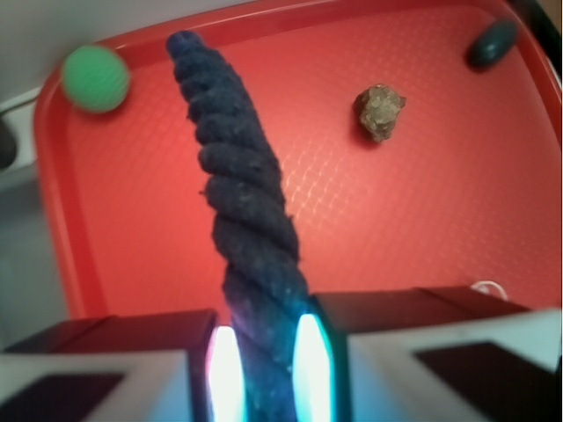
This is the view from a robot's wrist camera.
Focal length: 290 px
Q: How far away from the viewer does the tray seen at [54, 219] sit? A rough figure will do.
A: 6 inches.
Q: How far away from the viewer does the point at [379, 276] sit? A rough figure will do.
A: 7 inches.
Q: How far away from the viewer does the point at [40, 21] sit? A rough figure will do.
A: 6 inches.
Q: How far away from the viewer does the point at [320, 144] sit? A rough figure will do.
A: 7 inches.
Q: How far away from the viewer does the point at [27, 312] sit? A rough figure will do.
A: 7 inches.
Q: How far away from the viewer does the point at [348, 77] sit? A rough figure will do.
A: 8 inches.
